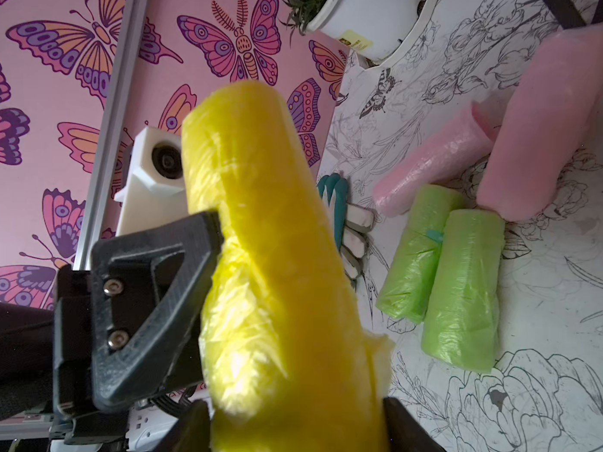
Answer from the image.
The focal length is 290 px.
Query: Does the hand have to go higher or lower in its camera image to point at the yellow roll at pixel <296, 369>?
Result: up
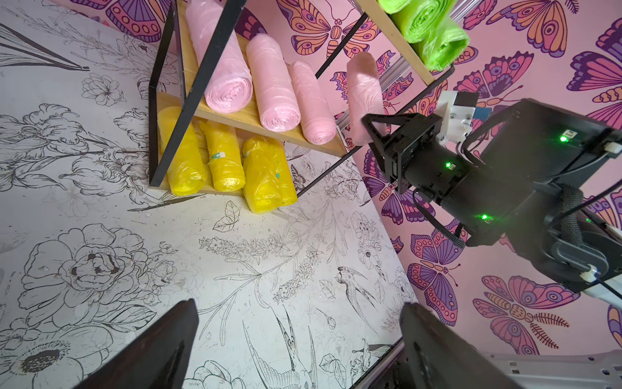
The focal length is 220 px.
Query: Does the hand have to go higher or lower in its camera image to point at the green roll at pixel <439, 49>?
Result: up
